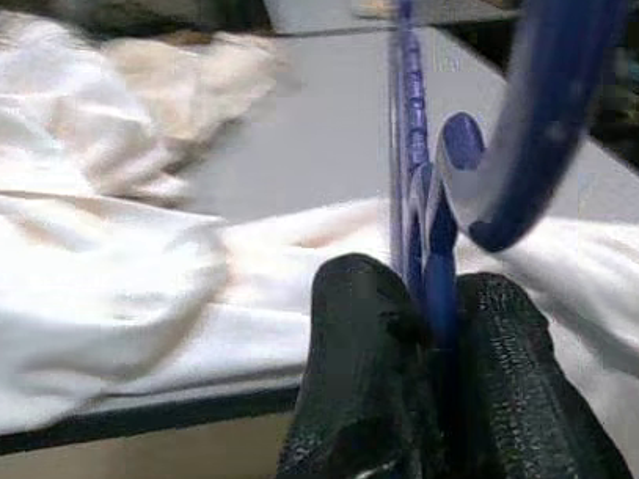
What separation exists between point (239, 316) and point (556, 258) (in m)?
0.146

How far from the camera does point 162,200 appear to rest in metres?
0.446

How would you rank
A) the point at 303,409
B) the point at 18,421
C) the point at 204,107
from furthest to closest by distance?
the point at 204,107 > the point at 18,421 > the point at 303,409

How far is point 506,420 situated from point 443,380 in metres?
0.014

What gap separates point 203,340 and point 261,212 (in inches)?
6.51

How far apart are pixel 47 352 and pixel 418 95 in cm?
20.4

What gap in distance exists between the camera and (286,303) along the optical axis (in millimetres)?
288

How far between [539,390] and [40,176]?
1.109 ft

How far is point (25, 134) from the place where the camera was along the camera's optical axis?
37.5 cm

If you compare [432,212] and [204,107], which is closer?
[432,212]

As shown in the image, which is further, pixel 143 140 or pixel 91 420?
pixel 143 140

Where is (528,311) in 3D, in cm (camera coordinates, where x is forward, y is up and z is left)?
(7.6, -0.9, -2.6)

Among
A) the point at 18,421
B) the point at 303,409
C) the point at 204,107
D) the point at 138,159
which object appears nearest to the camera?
the point at 303,409

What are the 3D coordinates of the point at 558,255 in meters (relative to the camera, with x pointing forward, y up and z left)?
(0.281, -0.007, -0.110)

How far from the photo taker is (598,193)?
0.420 m

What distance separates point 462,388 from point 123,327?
0.733ft

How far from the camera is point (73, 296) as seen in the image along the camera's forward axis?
28.2cm

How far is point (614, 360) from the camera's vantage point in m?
0.274

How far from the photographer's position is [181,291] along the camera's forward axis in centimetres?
28.3

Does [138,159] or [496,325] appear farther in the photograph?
[138,159]

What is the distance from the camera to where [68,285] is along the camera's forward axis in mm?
289

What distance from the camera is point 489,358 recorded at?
68mm

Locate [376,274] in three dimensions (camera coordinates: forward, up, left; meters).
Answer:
(0.086, -0.005, -0.008)
